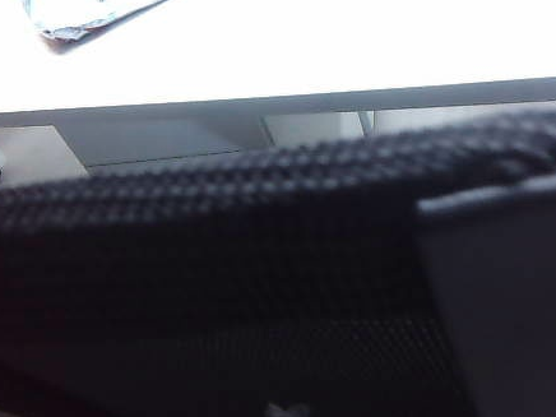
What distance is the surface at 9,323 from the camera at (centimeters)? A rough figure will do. 12
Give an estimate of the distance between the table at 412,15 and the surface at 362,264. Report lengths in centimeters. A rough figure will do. 56
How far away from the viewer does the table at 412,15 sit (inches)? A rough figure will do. 24
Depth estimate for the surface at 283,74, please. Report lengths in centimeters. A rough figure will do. 60
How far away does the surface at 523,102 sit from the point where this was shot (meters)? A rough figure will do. 0.47
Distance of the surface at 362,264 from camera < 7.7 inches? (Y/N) Y
